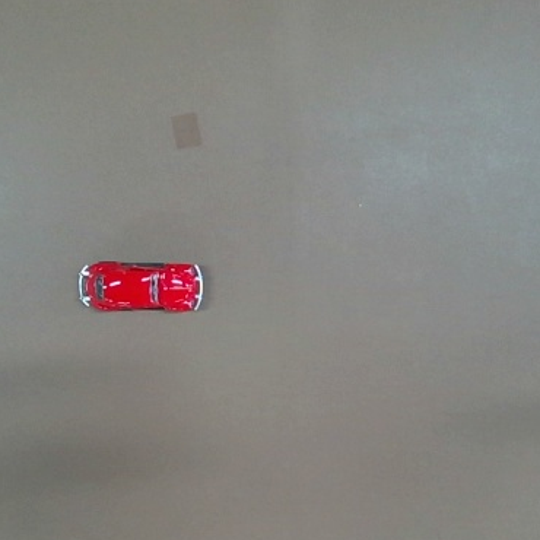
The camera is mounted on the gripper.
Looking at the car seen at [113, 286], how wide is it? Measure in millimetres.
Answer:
42 mm
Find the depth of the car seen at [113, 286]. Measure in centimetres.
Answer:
51.5 cm
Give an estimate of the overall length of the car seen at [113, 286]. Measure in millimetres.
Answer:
115 mm
